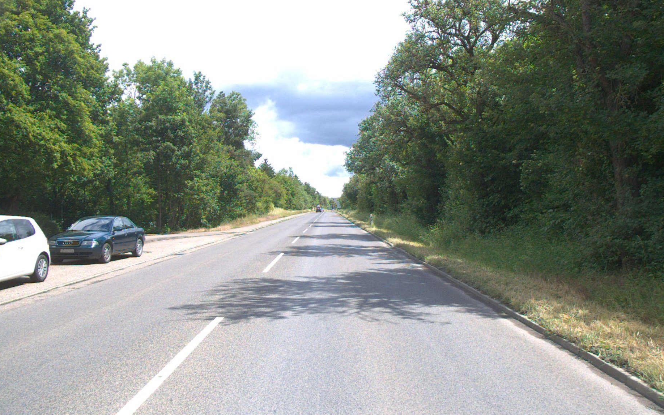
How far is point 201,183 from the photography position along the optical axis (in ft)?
138

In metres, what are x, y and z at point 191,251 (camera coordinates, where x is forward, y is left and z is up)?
(23.76, 5.71, -1.70)

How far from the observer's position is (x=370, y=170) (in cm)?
5337

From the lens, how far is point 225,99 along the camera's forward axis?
187 ft

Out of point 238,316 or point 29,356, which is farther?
point 238,316

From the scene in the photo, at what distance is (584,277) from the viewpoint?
36.3 ft

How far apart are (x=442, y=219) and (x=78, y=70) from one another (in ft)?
72.6

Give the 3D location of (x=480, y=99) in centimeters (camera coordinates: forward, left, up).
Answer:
(1962, -501, 349)

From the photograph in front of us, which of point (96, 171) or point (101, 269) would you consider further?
point (96, 171)

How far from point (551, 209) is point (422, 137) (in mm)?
12904

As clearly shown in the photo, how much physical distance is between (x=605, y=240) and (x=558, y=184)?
679 centimetres

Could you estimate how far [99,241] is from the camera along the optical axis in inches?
708

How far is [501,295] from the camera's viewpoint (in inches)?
382

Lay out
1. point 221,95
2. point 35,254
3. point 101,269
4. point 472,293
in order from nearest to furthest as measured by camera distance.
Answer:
point 472,293, point 35,254, point 101,269, point 221,95

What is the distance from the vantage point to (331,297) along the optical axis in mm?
10129

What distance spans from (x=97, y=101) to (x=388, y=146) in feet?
68.9

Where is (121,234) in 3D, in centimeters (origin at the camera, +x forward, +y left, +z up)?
(1929, 689, -85)

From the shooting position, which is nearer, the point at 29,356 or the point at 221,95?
the point at 29,356

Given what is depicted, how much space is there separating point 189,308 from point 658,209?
8.36 m

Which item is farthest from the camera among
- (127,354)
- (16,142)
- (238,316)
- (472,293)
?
(16,142)

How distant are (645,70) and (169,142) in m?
35.7

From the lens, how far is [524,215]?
64.5 feet

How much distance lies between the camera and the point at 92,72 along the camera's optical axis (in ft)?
115
